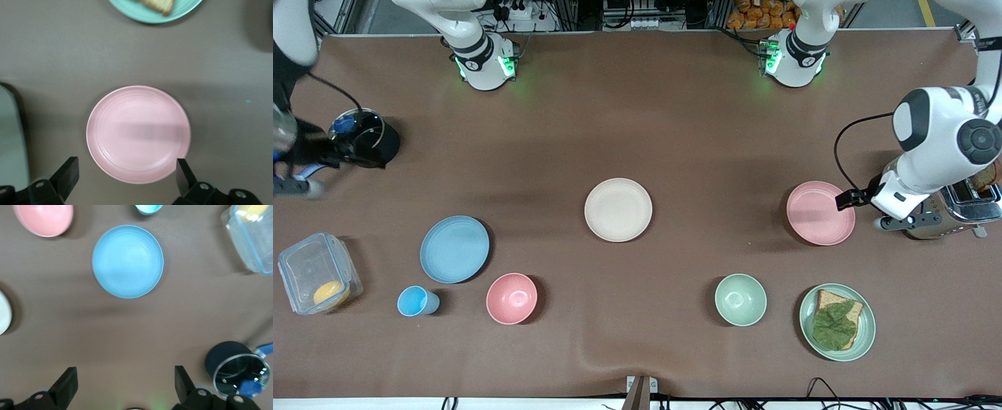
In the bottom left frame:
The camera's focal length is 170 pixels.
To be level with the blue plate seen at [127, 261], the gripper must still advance 340 millimeters.
